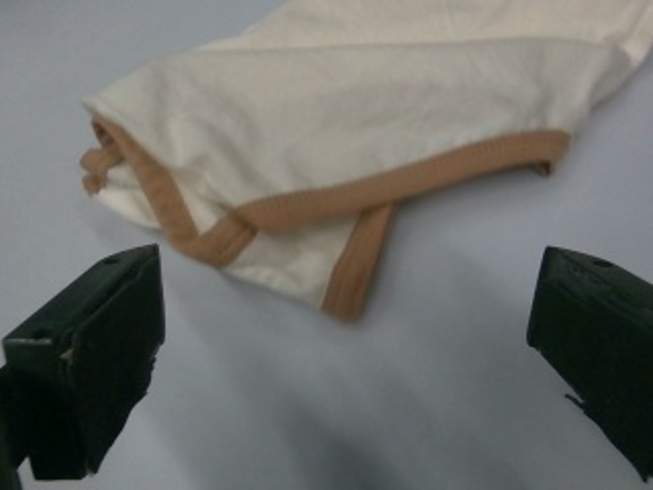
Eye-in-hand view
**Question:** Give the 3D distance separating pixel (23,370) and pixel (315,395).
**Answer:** 90 mm

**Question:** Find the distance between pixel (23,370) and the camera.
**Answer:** 59 mm

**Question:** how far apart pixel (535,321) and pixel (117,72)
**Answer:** 229 mm

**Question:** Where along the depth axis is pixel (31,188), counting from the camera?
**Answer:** 185 mm

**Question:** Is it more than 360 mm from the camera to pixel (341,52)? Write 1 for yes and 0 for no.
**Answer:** 0

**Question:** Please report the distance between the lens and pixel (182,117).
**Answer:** 155 mm

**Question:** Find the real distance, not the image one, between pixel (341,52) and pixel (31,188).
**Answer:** 145 mm

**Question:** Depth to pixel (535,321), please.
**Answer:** 96 mm

